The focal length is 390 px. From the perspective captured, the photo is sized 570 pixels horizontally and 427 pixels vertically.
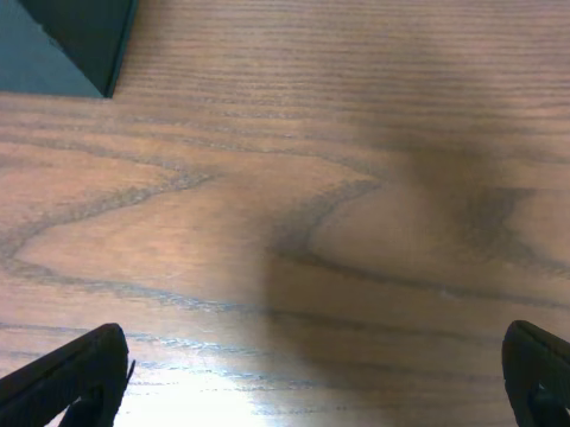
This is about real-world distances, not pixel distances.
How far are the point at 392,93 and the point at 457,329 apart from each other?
0.409 feet

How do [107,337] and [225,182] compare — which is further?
[225,182]

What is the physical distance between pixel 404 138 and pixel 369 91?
0.106 ft

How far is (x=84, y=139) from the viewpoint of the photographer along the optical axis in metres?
0.21

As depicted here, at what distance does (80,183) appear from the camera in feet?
0.66

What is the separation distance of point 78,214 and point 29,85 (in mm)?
75

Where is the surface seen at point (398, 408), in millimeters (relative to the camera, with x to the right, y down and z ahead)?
(49, 85, 163)

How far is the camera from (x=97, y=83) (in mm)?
204

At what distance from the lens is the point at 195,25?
0.737 feet

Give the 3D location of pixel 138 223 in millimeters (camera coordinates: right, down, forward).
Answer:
(-71, 5, 194)

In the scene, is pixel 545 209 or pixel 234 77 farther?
pixel 234 77

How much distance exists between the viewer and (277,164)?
0.649 feet

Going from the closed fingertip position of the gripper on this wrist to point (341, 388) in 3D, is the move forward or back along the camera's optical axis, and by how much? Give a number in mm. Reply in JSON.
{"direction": "forward", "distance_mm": 73}

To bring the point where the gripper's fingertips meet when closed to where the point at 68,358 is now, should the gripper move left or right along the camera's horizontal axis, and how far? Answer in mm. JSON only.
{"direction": "left", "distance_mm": 48}

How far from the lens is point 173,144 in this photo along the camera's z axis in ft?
0.67

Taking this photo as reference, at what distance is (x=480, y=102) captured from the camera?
20.0 centimetres

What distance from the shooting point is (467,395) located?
0.533 ft

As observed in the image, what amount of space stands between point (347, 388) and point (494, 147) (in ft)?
0.46

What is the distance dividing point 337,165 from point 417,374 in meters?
0.10

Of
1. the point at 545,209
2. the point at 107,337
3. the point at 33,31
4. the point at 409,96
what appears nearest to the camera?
the point at 107,337

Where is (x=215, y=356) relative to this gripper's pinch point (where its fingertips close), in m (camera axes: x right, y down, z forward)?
(-0.036, 0.030, 0.080)

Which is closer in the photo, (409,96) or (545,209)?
(545,209)

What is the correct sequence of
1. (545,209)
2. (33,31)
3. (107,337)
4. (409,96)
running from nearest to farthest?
1. (107,337)
2. (33,31)
3. (545,209)
4. (409,96)

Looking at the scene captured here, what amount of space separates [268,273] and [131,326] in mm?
67

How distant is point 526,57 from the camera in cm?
20.6

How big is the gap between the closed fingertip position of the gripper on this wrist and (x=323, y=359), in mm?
83

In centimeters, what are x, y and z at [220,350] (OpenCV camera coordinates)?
(-2.9, 6.2, 17.5)
